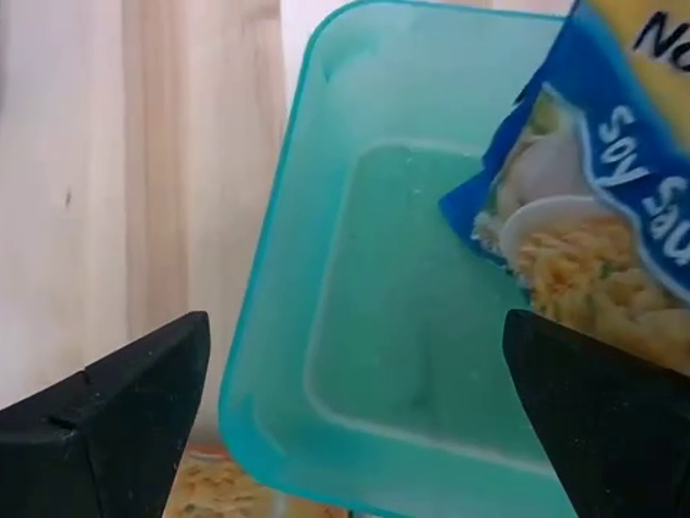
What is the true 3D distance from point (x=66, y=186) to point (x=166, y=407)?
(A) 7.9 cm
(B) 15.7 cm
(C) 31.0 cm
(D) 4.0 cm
B

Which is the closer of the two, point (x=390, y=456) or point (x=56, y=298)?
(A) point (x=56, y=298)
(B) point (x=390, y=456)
B

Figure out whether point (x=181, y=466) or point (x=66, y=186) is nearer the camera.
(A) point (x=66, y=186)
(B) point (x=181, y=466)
B

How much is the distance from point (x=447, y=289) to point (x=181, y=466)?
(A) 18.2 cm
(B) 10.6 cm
B

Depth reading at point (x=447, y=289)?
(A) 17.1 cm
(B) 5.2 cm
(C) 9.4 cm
A

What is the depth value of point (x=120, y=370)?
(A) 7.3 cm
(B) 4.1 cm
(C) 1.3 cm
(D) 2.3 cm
A

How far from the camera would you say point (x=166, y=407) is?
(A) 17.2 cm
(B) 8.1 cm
B

